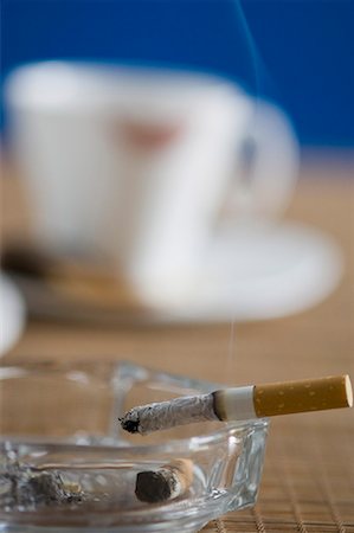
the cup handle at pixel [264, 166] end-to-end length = 0.05m
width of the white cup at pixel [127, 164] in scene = 0.09m
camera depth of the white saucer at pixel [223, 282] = 0.59m
